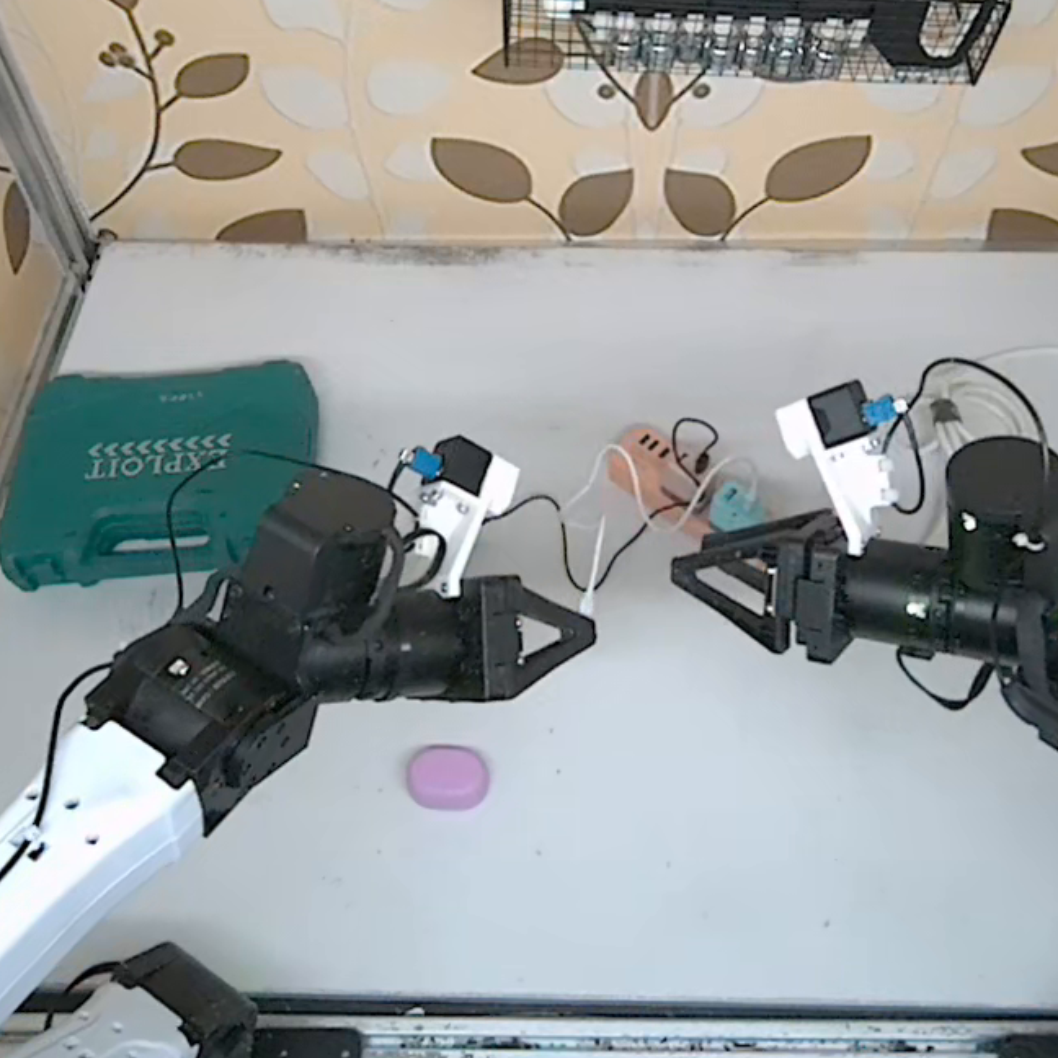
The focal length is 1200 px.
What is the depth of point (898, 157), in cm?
118.0
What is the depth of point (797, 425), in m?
0.665
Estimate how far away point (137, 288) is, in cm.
123.3
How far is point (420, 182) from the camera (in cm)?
120.6
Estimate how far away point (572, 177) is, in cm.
120.1
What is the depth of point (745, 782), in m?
0.883
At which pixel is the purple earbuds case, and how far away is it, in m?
(446, 779), 0.872 m
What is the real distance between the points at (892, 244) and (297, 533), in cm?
85.2
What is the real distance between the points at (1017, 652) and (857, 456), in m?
0.132
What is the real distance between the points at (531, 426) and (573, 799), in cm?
34.0
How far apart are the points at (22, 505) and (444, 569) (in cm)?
49.8
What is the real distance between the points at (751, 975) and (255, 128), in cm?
83.6
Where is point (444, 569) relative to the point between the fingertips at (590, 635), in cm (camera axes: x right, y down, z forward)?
-8.1, -5.0, -5.8
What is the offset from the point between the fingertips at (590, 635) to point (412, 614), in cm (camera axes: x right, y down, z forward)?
-9.6, -3.0, -8.5
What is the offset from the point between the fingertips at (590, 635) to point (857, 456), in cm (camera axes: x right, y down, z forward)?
14.7, -11.3, -6.2
